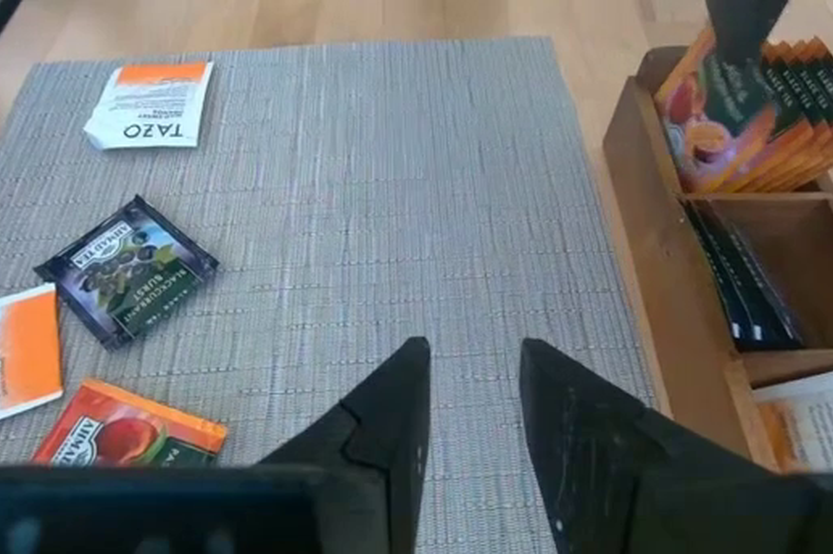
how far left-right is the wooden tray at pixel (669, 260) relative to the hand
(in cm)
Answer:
About 9.8 centimeters right.
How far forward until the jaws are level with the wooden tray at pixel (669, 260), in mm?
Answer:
Approx. 129 millimeters.
